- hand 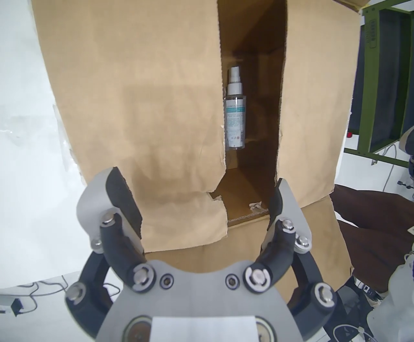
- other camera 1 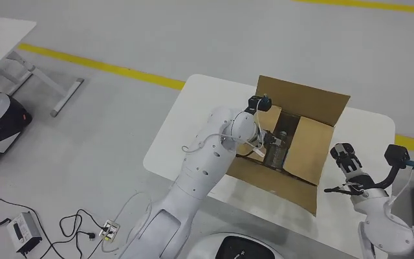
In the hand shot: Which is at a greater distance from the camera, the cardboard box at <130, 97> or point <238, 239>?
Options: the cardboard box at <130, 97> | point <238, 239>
point <238, 239>
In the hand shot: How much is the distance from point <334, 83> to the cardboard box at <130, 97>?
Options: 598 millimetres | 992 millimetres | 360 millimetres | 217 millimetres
217 millimetres
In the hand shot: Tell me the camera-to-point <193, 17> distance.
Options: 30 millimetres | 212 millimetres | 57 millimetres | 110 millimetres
110 millimetres
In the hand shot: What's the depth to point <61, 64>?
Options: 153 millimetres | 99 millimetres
99 millimetres
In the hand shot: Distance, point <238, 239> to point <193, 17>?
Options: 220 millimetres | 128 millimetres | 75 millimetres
220 millimetres
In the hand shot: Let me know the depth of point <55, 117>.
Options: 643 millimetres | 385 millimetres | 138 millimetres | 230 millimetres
230 millimetres
